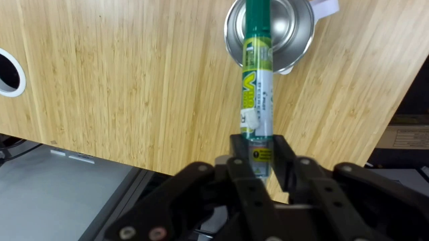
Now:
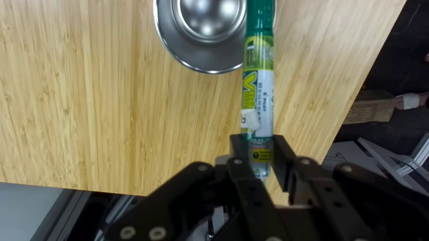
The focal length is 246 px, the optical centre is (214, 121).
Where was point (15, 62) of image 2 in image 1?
[118, 64]
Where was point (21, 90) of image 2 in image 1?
[118, 85]
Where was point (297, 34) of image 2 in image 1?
[340, 49]
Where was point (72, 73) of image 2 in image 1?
[155, 74]
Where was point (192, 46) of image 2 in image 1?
hidden
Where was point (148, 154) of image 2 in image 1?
[203, 144]
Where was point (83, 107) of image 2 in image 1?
[159, 101]
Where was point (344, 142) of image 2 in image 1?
[406, 169]
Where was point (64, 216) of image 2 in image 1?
[123, 202]
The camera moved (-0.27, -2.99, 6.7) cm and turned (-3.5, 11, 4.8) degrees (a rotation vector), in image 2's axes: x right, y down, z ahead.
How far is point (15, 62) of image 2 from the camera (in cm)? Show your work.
Match in image 1: (118, 64)
Lens distortion: small
With the camera's turn undone = (118, 64) rotated by (3.5, -11, -4.8) degrees = (50, 52)
Shift in x = 50 − 15 = 35 px
Pixels from centre = 50 − 214 = -164 px
Depth = (focal length × move right − pixels from centre × move ahead) ÷ shift = (246 × (-0.27) − (-164) × 6.7) ÷ 35 = (-66.42 − (-1098.8)) ÷ 35 = 1032.38 ÷ 35 = 29.5 cm
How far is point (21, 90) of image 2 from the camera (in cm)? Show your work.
Match in image 1: (118, 85)
Lens distortion: small
With the camera's turn undone = (118, 85) rotated by (3.5, -11, -4.8) degrees = (53, 76)
Shift in x = 53 − 21 = 32 px
Pixels from centre = 53 − 214 = -161 px
Depth = (focal length × move right − pixels from centre × move ahead) ÷ shift = (246 × (-0.27) − (-161) × 6.7) ÷ 32 = (-66.42 − (-1078.7)) ÷ 32 = 1012.28 ÷ 32 = 31.6 cm
